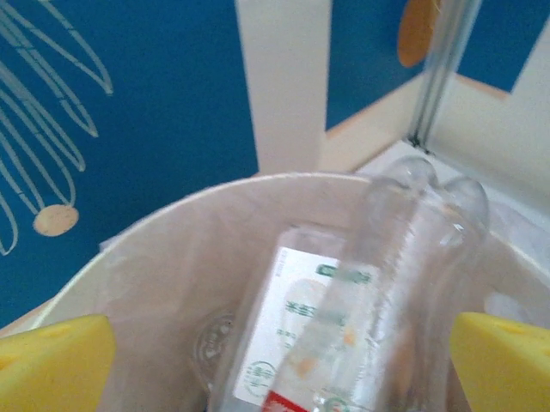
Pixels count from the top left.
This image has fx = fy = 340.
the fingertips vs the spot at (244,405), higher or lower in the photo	higher
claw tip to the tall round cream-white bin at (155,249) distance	13 centimetres
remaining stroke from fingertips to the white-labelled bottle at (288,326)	6 centimetres
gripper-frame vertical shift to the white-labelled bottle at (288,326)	6 centimetres down
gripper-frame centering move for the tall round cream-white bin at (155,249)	7 centimetres to the left, 4 centimetres down
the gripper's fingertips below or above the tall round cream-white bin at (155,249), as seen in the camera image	below
